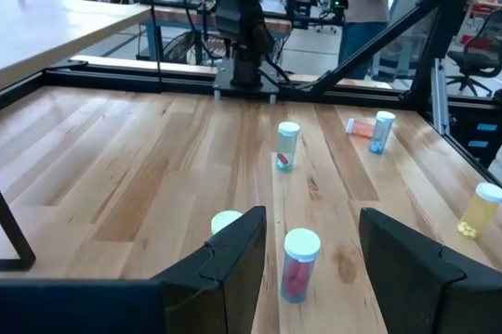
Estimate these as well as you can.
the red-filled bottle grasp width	22 mm
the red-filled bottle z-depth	218 mm
